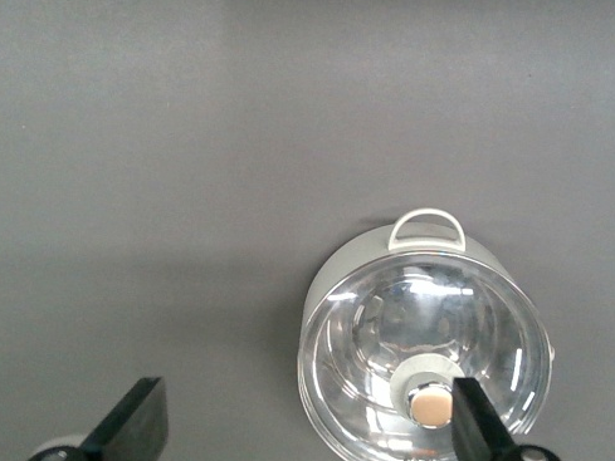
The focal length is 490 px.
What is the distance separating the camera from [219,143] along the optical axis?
559 millimetres

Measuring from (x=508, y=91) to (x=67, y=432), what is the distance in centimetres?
69.6

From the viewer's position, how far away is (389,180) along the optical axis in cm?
55.4

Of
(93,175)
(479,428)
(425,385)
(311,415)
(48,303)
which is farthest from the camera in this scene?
(48,303)

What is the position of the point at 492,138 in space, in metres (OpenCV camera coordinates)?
(0.208, -0.103, 0.535)

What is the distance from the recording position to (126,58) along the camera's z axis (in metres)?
0.547

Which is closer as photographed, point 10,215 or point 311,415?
point 311,415

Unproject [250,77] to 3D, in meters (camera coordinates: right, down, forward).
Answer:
(-0.062, -0.171, 0.541)

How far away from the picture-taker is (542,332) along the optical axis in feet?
1.459

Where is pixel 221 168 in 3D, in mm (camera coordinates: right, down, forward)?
(-98, -71, 565)

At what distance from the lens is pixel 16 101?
567 mm

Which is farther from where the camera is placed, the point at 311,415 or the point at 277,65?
the point at 277,65

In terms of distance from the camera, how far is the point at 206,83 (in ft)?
1.792

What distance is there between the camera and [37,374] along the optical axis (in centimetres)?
64.1

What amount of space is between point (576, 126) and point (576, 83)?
4.7 cm

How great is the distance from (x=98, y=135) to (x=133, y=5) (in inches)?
5.86

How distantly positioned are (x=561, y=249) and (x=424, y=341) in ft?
0.636

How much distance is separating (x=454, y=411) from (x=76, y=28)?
0.572m

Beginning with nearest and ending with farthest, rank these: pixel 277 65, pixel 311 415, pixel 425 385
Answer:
1. pixel 425 385
2. pixel 311 415
3. pixel 277 65

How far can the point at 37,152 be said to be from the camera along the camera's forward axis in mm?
578

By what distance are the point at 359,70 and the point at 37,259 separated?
44.6cm

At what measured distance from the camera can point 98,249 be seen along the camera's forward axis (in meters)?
0.598

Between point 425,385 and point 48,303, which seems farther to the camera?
point 48,303
